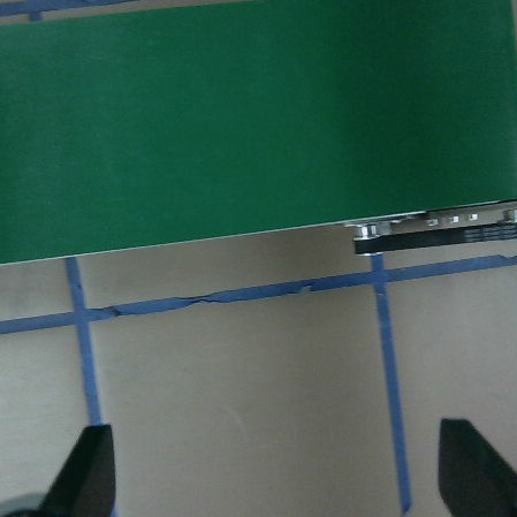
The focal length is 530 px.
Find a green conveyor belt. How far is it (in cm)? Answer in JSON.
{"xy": [47, 139], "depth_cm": 34.1}
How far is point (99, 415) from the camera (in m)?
0.42
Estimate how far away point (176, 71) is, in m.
0.34
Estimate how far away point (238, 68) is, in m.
0.35
